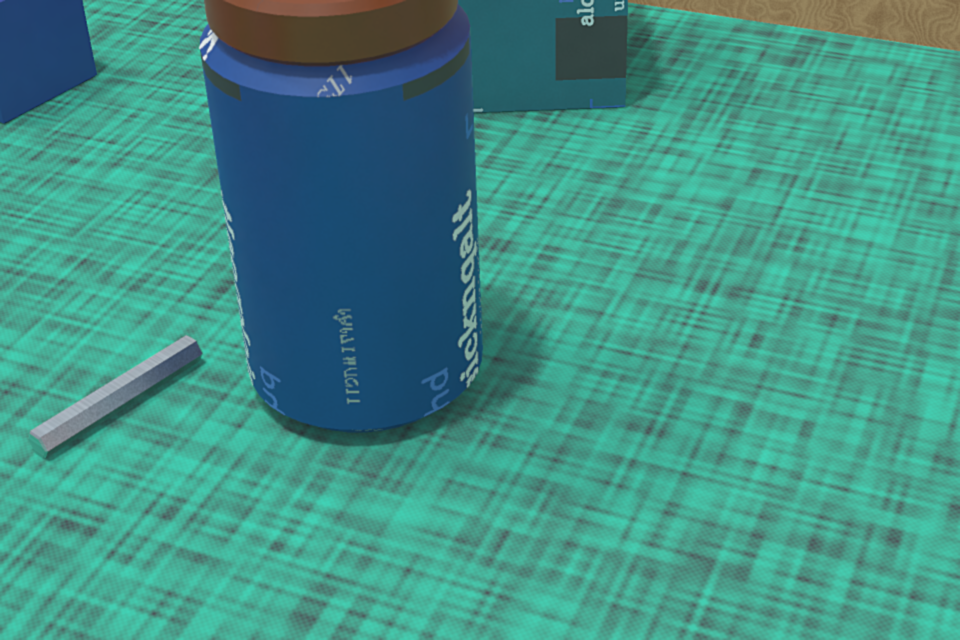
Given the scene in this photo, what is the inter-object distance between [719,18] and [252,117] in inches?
11.56

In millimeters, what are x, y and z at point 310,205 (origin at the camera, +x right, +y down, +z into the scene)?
(-39, -26, 367)

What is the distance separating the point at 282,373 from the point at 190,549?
51mm

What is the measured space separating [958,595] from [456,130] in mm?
158

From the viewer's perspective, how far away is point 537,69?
541mm

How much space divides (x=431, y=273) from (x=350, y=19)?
0.07 metres

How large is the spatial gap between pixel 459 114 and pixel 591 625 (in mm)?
122

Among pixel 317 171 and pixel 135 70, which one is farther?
pixel 135 70

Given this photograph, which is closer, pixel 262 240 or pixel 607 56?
pixel 262 240

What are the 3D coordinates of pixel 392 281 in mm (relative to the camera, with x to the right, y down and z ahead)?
(-21, -9, 382)

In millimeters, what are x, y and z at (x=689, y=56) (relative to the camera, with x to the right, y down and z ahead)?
(77, -97, 581)

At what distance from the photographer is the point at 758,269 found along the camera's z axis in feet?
1.54

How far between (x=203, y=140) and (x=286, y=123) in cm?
19.5

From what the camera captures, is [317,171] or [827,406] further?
[827,406]

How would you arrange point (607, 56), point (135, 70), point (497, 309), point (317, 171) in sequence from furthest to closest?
point (135, 70)
point (607, 56)
point (497, 309)
point (317, 171)

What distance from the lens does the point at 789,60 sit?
1.890 feet

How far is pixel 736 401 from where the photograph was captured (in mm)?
420

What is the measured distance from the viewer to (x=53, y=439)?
1.340 feet

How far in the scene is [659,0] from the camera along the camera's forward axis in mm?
959

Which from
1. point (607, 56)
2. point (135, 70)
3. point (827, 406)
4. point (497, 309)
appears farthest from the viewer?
point (135, 70)

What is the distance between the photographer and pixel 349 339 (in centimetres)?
38.9

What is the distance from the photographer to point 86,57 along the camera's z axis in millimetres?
576

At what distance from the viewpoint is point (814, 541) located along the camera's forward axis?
377mm
